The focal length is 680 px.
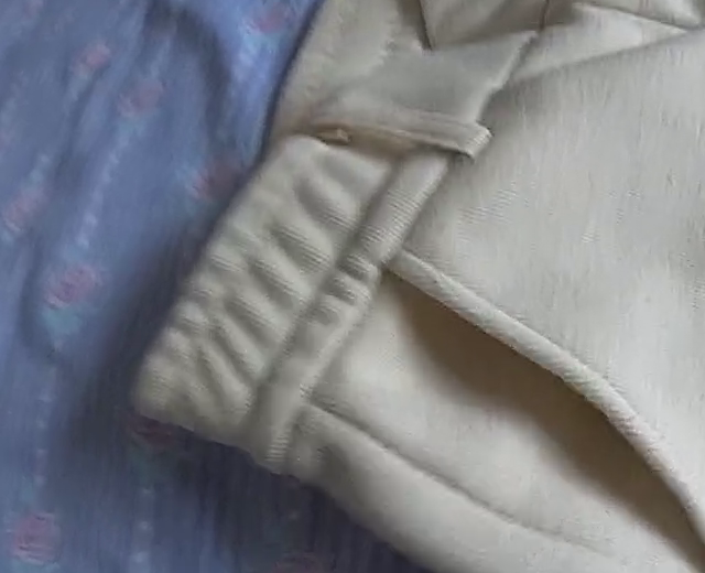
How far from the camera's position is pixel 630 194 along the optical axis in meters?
0.162

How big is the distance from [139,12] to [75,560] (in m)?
0.259

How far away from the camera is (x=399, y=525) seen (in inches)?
5.31

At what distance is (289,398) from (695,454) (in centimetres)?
9.2

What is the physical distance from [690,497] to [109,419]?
16.8 cm

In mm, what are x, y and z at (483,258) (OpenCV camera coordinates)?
(30, -7, 155)

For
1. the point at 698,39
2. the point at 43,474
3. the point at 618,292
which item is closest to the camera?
the point at 618,292

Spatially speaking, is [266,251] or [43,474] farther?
[43,474]

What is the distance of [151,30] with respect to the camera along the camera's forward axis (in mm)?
304

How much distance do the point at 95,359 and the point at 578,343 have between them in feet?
0.506

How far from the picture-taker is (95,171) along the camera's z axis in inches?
10.35

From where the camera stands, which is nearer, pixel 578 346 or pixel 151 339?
pixel 578 346

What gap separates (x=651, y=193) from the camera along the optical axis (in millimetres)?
162

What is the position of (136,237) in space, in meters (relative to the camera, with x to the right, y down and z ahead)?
(-0.077, -0.020, 0.234)

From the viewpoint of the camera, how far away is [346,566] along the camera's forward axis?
0.156 meters

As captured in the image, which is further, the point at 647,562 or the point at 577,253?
the point at 577,253

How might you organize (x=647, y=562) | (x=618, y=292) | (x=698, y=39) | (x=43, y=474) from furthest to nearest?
1. (x=43, y=474)
2. (x=698, y=39)
3. (x=618, y=292)
4. (x=647, y=562)

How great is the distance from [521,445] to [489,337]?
0.99 inches

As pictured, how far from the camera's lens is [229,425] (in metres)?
0.151

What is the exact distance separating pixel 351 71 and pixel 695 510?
18.2 centimetres

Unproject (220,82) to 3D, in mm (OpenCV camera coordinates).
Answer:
(-55, -83, 260)

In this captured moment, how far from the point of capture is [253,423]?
0.149 m

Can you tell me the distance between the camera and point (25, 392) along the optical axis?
0.730ft
